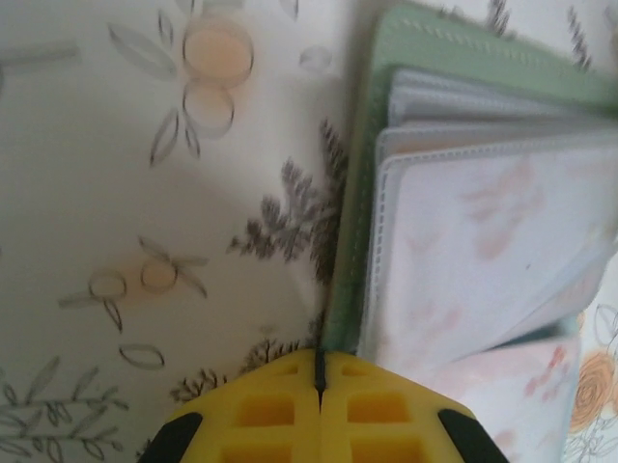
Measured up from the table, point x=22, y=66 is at 0 cm.
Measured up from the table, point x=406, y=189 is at 2 cm.
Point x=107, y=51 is 0 cm above the table.
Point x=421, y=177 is 2 cm above the table.
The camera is 8 cm above the table.
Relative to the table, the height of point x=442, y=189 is 2 cm.
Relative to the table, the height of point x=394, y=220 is 2 cm.
